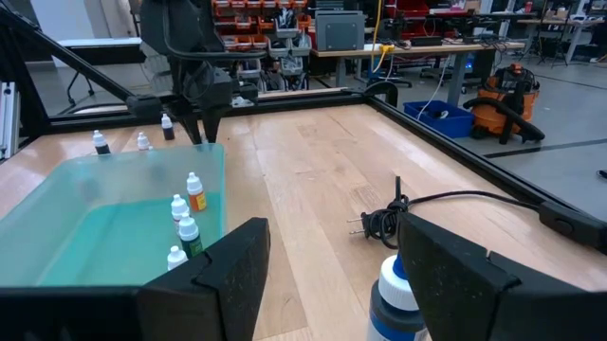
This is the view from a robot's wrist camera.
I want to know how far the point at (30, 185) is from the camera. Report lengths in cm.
approx. 44.6 cm
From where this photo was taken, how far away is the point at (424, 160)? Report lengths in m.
approx. 0.481 m
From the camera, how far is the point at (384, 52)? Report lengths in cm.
approx. 223.5 cm
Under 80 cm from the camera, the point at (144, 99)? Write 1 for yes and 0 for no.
1
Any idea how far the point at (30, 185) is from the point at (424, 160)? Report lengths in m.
approx. 0.591 m
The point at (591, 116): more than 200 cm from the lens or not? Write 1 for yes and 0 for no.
1
